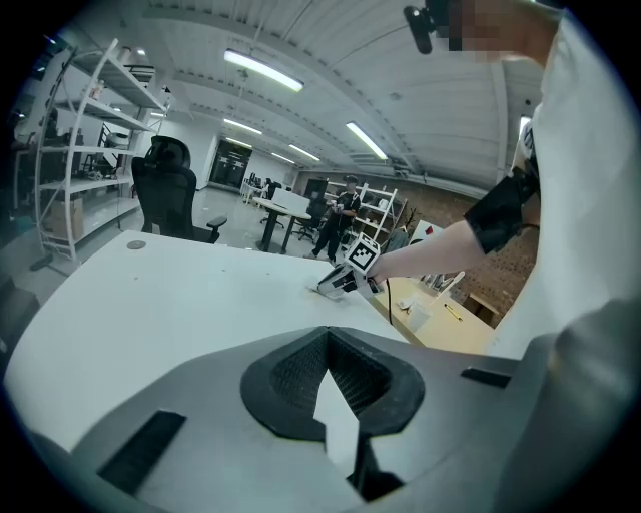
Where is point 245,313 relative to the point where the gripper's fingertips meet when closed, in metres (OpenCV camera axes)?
(-0.163, 0.063, 0.162)

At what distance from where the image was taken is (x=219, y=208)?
348.9 cm

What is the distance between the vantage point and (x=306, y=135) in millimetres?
3760

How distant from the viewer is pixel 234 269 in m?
0.39

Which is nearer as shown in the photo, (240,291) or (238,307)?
(238,307)

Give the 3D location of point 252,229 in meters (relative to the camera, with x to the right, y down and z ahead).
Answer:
(-1.484, -0.519, 2.983)

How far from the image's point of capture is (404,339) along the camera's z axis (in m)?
0.37

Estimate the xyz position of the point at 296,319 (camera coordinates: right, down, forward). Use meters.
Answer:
(-0.059, 0.141, 0.314)

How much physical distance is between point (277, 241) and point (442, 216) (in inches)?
141.18

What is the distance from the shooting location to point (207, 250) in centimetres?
40.2

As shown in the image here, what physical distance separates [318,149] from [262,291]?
5503 millimetres

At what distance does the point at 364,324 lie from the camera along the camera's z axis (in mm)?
379

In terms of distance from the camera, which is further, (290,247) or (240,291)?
(290,247)

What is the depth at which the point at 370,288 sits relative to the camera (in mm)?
396

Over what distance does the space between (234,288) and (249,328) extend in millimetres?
119

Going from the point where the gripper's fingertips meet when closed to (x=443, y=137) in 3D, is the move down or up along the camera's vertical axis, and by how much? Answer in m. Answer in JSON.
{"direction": "up", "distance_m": 1.986}

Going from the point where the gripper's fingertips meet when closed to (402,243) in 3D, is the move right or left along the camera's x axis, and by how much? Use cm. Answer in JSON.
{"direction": "right", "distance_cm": 164.8}

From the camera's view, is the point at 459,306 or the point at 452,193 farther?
the point at 452,193

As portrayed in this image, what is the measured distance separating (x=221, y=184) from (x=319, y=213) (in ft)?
14.90

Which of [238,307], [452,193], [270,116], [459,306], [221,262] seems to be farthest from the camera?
[270,116]

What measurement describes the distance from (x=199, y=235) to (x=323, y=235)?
2106 millimetres

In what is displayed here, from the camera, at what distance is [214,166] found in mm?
4749

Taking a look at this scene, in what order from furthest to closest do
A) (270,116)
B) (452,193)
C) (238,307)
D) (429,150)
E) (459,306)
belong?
(270,116)
(452,193)
(429,150)
(459,306)
(238,307)

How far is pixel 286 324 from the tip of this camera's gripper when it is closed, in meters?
0.22

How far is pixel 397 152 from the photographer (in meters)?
2.89

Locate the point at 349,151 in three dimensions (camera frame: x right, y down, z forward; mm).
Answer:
(728, -2996, 3893)

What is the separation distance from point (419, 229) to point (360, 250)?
298.1 centimetres
